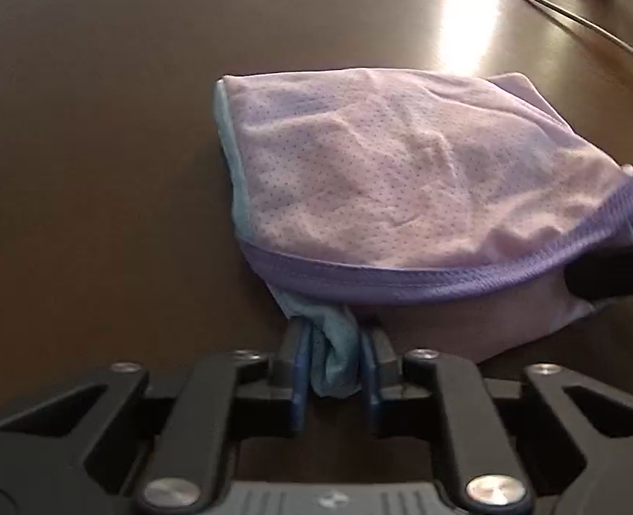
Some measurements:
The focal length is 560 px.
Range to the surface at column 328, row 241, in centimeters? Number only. 15.0
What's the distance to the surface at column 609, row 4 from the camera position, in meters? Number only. 0.375
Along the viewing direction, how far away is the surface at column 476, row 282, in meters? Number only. 0.139
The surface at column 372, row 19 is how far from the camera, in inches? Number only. 12.7
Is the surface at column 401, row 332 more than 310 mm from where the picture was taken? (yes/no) No.
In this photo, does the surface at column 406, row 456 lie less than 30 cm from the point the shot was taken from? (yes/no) Yes.
